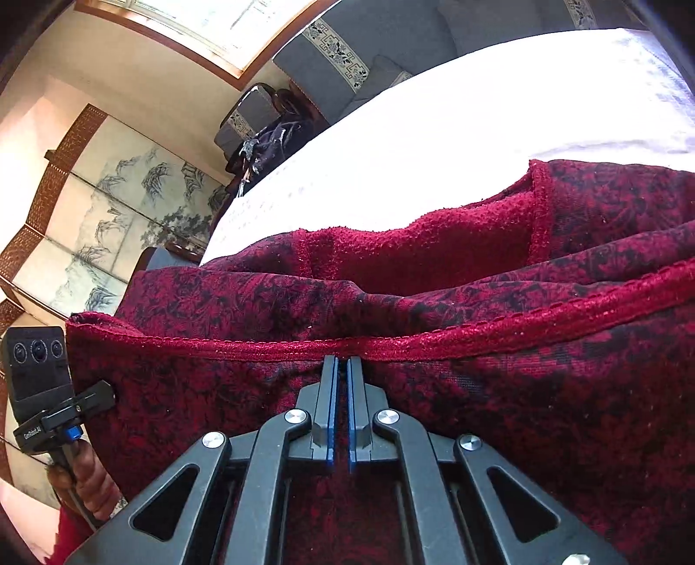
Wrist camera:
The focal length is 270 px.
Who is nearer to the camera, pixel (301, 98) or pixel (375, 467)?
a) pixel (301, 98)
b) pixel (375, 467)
b
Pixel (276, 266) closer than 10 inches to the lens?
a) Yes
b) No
a
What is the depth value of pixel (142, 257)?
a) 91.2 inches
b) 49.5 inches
b
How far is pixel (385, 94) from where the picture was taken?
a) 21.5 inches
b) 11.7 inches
b
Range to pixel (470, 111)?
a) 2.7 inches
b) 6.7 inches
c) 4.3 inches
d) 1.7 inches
b
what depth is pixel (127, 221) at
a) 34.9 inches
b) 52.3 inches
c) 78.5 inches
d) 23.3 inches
b
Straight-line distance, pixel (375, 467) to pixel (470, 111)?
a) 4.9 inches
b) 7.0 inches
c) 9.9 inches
c
